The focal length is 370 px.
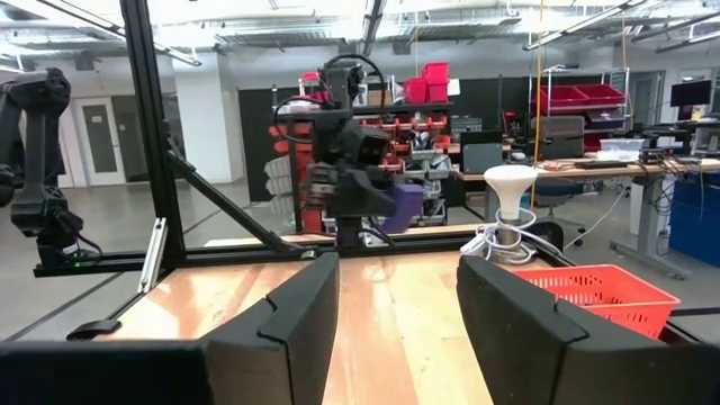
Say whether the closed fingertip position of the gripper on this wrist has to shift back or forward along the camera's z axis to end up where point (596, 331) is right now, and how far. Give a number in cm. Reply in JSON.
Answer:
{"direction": "back", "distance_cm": 5.0}

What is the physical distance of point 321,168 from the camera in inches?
18.09

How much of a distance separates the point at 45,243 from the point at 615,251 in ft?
11.609

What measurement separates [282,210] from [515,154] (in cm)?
188.1

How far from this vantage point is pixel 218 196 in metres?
0.695

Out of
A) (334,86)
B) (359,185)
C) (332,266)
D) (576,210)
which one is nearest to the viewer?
(332,266)

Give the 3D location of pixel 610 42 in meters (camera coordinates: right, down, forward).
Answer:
(3.573, -2.318, 5.106)

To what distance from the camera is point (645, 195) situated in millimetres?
2619

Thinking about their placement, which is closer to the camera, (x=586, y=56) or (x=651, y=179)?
(x=651, y=179)

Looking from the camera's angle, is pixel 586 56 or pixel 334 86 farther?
pixel 586 56

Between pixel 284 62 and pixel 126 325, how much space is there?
516.7 cm

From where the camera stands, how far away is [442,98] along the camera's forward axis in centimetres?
226.0

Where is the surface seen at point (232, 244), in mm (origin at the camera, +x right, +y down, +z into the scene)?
(-280, 88, 785)

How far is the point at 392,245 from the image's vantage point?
737mm

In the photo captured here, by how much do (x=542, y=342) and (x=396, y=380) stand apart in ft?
1.148

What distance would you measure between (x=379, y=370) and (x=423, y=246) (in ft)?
1.233

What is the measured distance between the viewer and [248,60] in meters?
5.114

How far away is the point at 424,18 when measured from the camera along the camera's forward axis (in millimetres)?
4563

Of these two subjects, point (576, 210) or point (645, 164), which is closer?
point (645, 164)

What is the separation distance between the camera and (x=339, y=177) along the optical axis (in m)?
0.448

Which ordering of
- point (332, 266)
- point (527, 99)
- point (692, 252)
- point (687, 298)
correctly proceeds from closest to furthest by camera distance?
1. point (332, 266)
2. point (687, 298)
3. point (692, 252)
4. point (527, 99)

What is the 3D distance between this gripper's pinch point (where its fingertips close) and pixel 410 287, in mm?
497

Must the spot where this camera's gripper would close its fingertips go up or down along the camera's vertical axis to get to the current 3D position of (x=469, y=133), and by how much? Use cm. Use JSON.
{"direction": "up", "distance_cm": 45.8}

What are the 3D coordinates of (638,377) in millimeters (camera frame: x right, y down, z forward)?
(34, 21, 43)

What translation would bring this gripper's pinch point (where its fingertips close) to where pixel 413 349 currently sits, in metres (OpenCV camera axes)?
(0.052, 0.153, 0.316)

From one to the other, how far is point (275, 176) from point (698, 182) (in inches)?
121.40

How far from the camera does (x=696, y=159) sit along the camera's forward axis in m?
2.405
